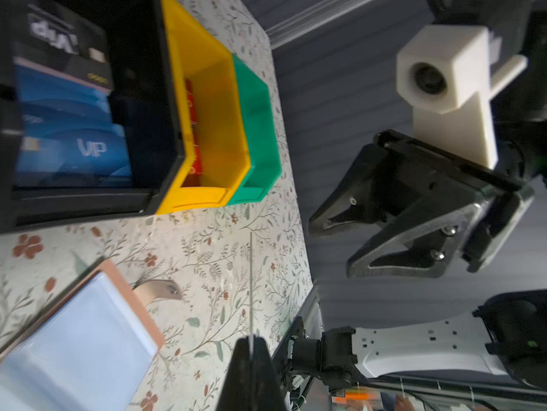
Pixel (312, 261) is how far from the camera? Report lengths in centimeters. 81 cm
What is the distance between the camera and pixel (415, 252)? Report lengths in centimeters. 19 cm
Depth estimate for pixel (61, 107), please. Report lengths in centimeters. 17 cm
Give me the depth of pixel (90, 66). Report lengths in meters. 0.20 m
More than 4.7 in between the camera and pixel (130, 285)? yes
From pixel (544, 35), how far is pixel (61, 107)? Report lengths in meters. 0.32 m
